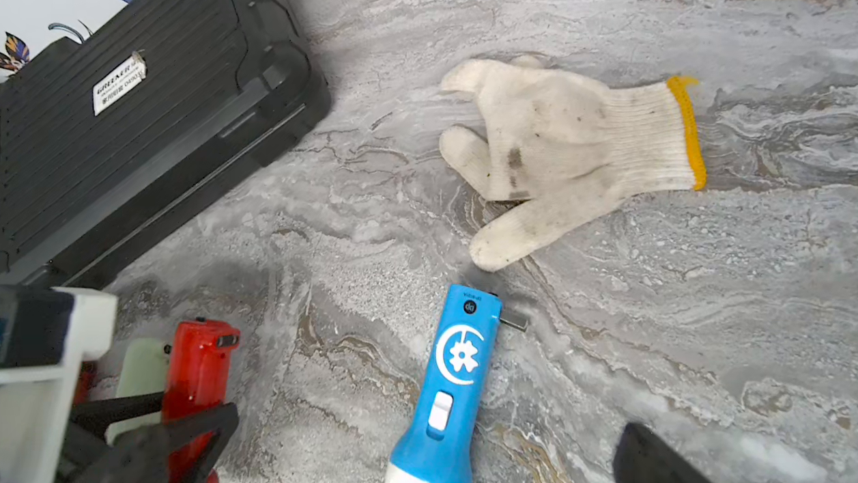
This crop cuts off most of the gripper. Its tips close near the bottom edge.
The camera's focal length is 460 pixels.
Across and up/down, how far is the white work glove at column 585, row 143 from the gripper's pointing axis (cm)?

12.7 cm to the right / 2.4 cm down

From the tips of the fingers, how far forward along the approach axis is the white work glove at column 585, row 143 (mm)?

231 mm

